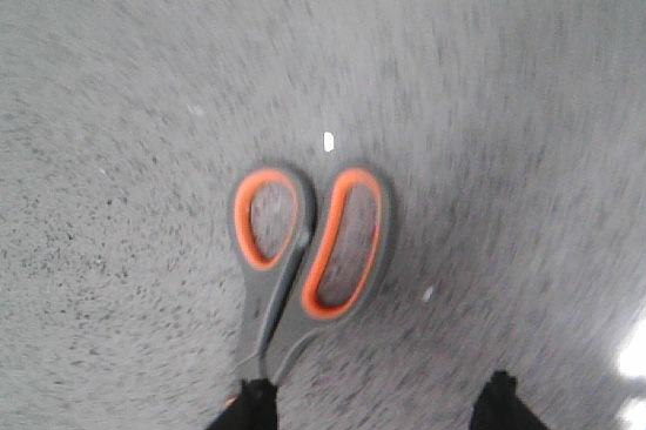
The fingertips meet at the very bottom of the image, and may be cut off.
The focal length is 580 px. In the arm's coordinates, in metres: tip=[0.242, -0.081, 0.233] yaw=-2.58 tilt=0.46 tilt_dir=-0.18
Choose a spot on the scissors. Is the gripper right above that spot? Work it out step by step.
Scissors: pixel (286, 311)
Where the gripper would land: (473, 329)
Error right in the image ≈ -0.078 m
Error up in the image ≈ 0.002 m
Image right, in the arm's axes = (cos(yaw), sin(yaw)) = (cos(-2.58), sin(-2.58)) = (-0.846, -0.533)
Image up, in the arm's axes = (-sin(yaw), cos(yaw)) = (0.533, -0.846)
Move = error right * image right + error up * image up = -0.078 * (-0.846, -0.533) + 0.002 * (0.533, -0.846) = (0.067, 0.040) m
Target = tip + move = (0.242, -0.081) + (0.067, 0.040) = (0.309, -0.041) m
Distance to move = sqrt(0.067^2 + 0.040^2) = 0.078 m
Lined up (within 0.02 m)? 0.078 >= 0.02, so no
